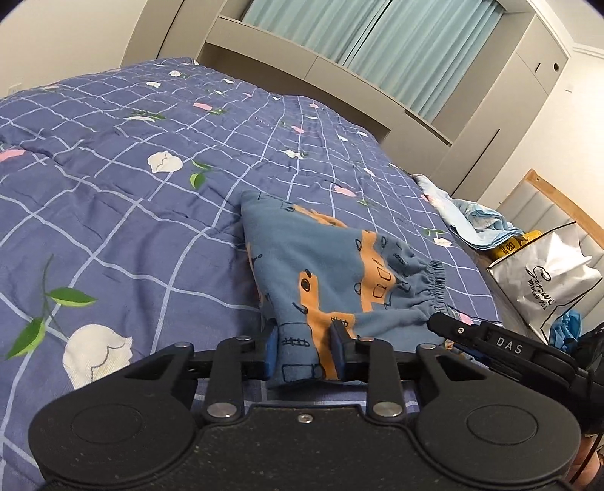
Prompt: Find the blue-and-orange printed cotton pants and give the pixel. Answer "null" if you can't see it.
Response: <320, 264>

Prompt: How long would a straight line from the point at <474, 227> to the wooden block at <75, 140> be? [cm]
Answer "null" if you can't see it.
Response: null

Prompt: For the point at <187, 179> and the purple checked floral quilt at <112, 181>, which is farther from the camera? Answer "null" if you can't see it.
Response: The point at <187, 179>.

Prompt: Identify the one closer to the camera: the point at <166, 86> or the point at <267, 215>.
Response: The point at <267, 215> is in front.

